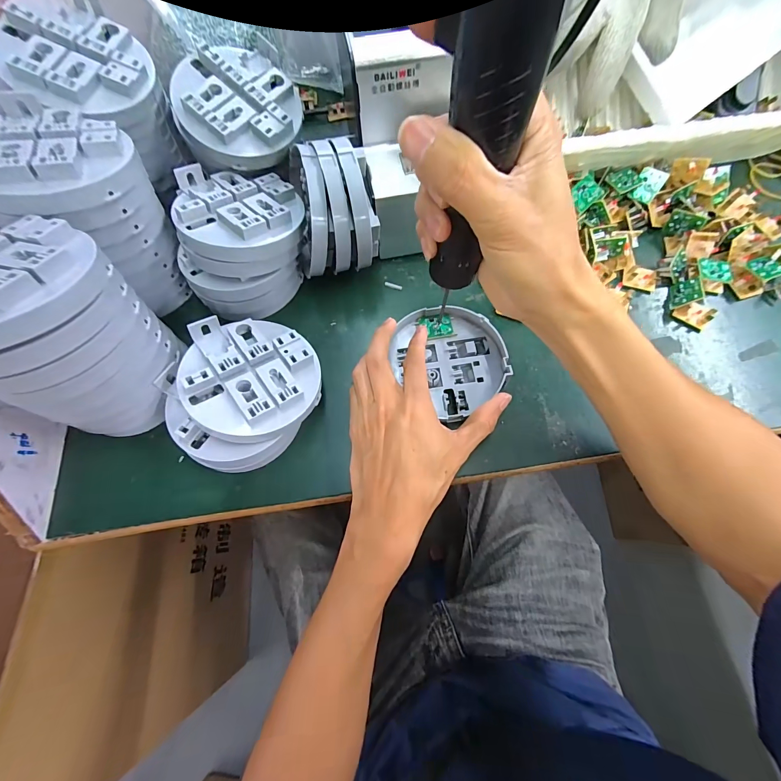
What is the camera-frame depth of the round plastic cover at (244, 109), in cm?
30.0
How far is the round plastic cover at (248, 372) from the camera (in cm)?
26.7
